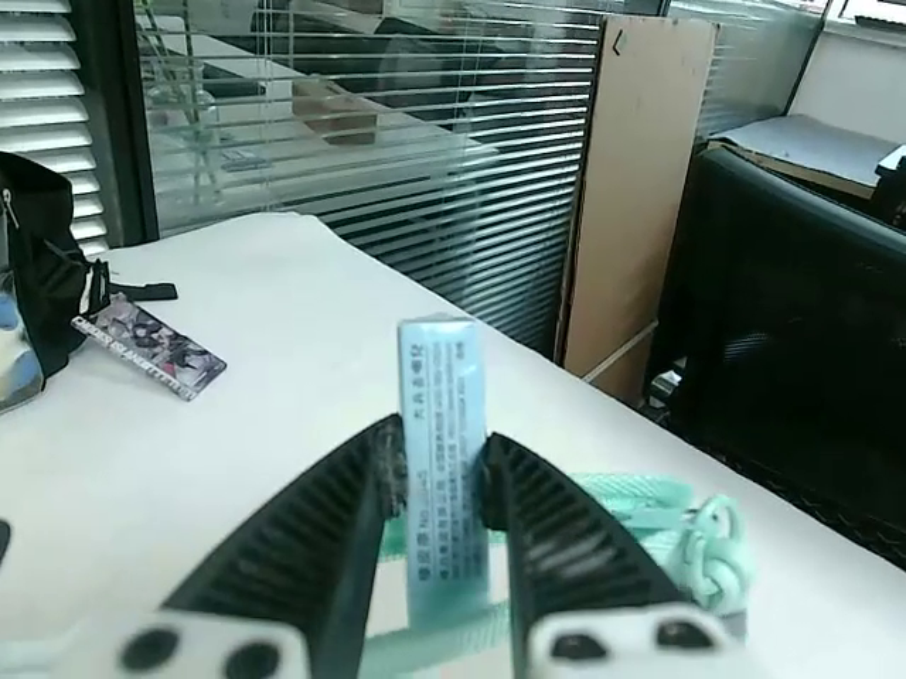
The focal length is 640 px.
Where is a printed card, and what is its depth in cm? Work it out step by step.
Pixel: (150, 348)
Opposite edges: (100, 312), (208, 383)
Size in pixels = √((208 − 100)² + (383 − 312)²) = 129 px
True size ≈ 9.2 cm
Depth = focal length × true size ÷ size in pixels = 640 × 9.2 ÷ 129 = 45.6 cm
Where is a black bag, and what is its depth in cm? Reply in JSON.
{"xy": [36, 282], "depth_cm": 41.2}
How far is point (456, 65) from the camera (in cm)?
85.2
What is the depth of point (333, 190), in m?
0.806
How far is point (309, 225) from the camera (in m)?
0.725
